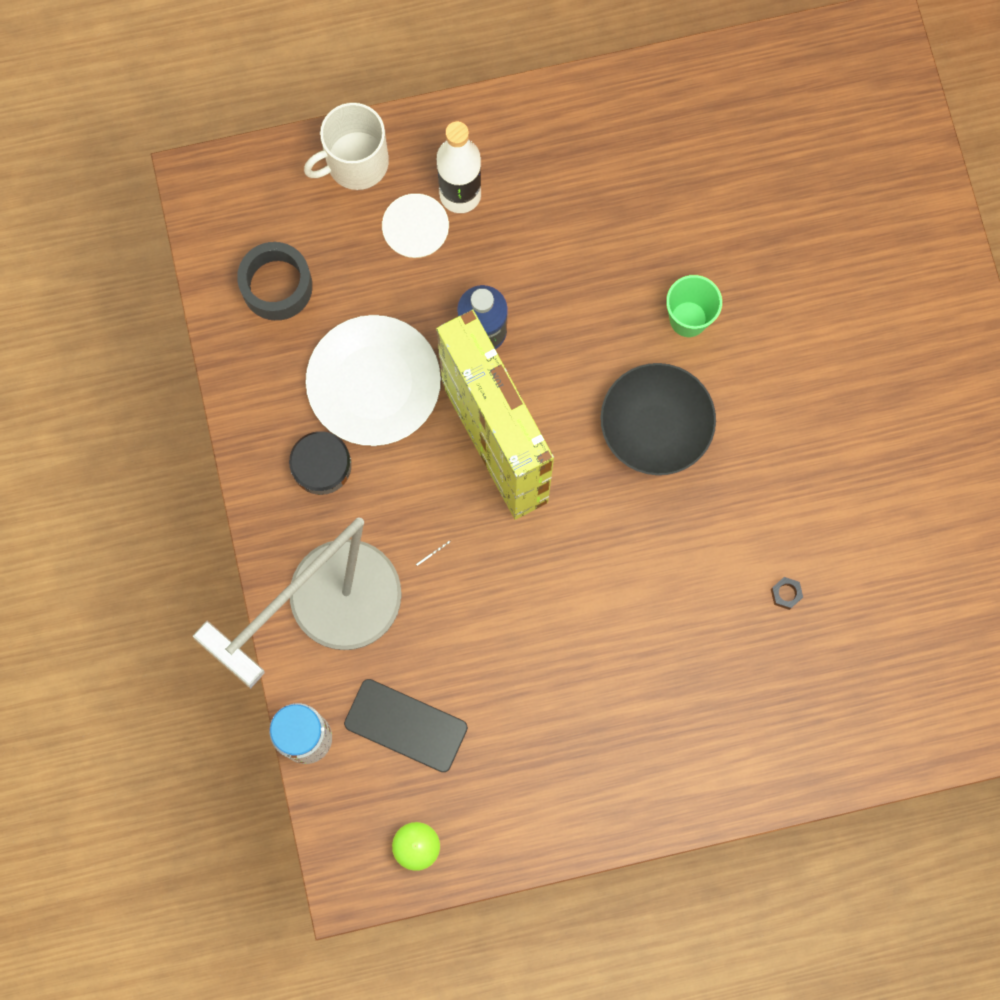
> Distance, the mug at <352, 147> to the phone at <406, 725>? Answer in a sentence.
Between the mug at <352, 147> and the phone at <406, 725>, the distance is 0.84 m.
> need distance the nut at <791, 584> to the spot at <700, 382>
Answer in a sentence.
The nut at <791, 584> and the spot at <700, 382> are 0.31 m apart.
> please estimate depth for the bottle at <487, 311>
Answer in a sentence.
From the lens, the bottle at <487, 311> is about 2.62 m away.
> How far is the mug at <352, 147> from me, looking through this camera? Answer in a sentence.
Measured from the camera, the mug at <352, 147> is 2.80 m away.
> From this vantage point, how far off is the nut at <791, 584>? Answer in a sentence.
The depth of the nut at <791, 584> is 2.66 m.
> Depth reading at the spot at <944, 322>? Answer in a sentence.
The camera is separated from the spot at <944, 322> by 2.75 m.
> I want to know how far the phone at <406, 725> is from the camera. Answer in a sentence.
The phone at <406, 725> sits 2.63 m from the camera.
